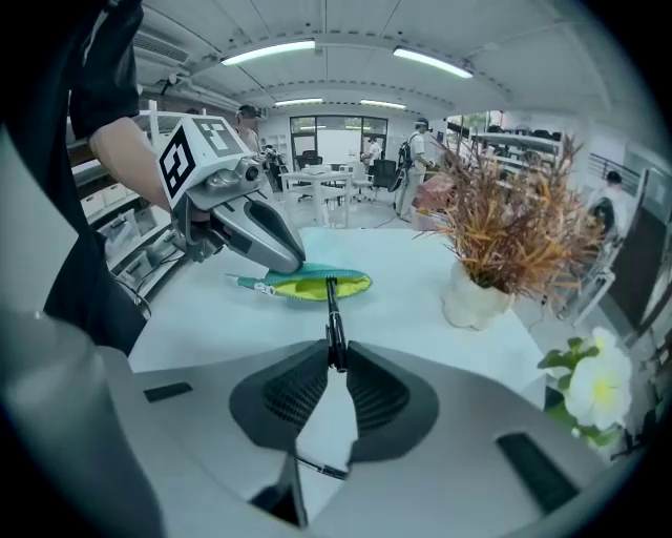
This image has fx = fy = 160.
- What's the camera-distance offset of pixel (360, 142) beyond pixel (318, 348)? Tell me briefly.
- Estimated 380.6cm.
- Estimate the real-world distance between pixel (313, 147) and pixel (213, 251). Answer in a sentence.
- My estimate is 526.3cm.
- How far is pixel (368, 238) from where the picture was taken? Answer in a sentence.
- The depth is 42.8cm.
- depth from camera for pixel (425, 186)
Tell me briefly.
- Approximately 227.7cm.
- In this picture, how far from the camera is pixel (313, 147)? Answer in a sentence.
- I'd estimate 403.9cm.
